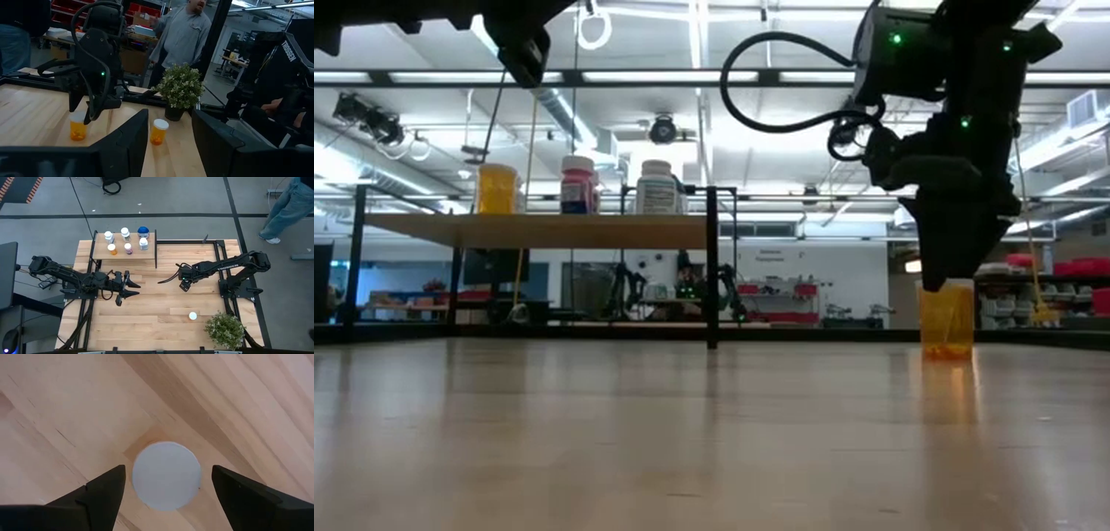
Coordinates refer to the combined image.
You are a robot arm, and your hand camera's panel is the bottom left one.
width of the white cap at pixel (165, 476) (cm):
4
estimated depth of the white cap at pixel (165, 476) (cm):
10
